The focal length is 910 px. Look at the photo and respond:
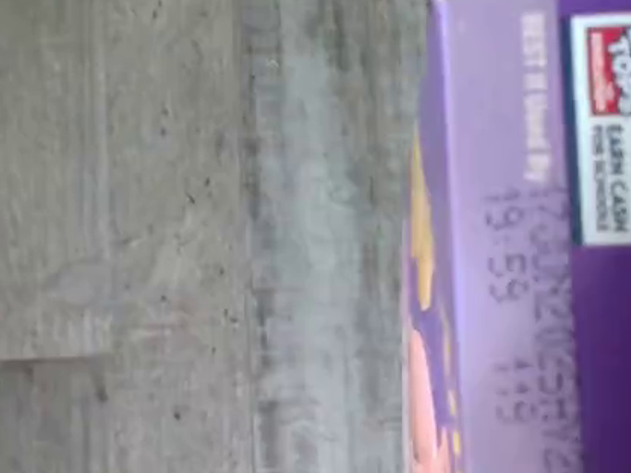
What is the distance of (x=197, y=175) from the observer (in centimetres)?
39.4

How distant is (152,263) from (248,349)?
55 mm

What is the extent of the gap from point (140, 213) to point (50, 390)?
0.268 feet

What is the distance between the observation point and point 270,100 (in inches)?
15.58

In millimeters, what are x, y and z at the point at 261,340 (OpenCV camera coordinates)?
(-23, 44, 388)

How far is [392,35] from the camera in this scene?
39.6 centimetres

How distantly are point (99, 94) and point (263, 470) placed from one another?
0.174 m

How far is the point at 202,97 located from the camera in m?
0.397

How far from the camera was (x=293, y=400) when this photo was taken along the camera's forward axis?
0.386 metres

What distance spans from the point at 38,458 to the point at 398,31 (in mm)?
235

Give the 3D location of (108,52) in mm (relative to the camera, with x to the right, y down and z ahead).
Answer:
(-89, -80, 400)

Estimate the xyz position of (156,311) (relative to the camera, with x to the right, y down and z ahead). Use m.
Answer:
(-0.067, 0.032, 0.391)

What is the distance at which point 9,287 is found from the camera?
394 mm

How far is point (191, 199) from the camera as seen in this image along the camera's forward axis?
0.394 metres

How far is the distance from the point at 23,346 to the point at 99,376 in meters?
0.034

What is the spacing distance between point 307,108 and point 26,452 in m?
0.184

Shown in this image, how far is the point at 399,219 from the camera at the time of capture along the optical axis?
39.0 cm

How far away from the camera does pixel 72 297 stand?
0.392 m
